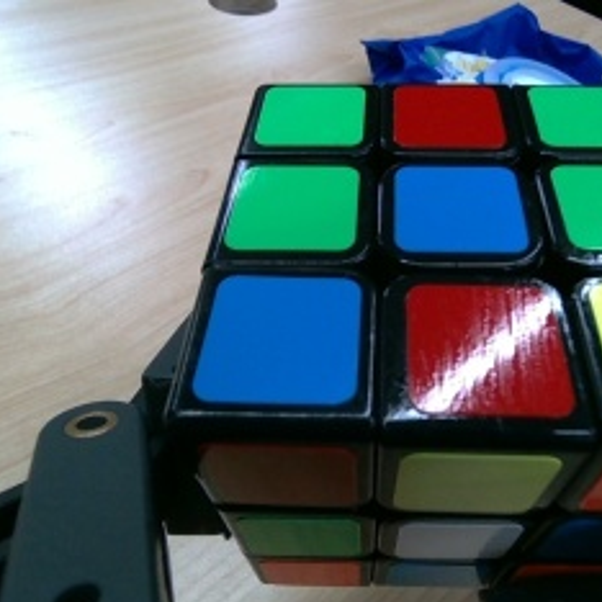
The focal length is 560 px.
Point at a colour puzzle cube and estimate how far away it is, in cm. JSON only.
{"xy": [479, 394], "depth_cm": 6.0}
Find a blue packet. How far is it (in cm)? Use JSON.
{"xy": [474, 57], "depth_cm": 30.8}
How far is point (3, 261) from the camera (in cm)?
22.1
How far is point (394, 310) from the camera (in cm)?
6.7
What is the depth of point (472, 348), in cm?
6.4
